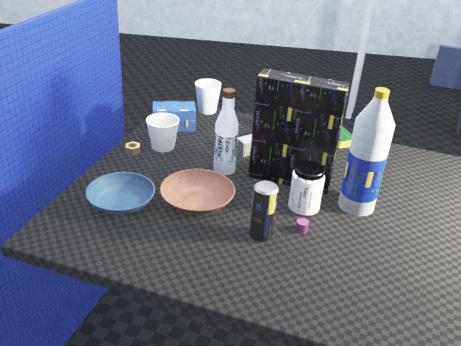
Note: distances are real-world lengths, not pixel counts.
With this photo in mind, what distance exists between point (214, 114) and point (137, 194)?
51.2 cm

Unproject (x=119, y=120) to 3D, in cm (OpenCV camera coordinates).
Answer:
(-40.3, -19.2, 185.6)

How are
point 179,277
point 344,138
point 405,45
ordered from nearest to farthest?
point 179,277 < point 344,138 < point 405,45

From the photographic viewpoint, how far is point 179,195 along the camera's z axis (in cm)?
126.7

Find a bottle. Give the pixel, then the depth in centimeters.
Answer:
(367, 156), 115.7 centimeters

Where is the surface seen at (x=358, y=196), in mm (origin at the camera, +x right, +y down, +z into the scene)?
(304, 56, 1216)

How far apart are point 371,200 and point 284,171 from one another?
0.760 feet

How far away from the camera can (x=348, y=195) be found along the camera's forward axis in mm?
1229

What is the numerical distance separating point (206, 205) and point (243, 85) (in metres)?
2.85

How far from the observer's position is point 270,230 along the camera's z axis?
112.6 centimetres

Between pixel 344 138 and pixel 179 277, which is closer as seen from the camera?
pixel 179 277

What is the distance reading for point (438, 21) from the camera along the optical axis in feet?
15.11

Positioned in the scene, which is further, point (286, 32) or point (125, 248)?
point (286, 32)

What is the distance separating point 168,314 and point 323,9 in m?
3.50

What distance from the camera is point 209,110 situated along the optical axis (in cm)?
166.6

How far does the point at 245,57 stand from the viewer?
14.850 ft

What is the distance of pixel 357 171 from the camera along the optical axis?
3.895 ft

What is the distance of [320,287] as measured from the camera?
103.2 cm

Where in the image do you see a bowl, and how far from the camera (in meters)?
(197,191), 1.288 meters
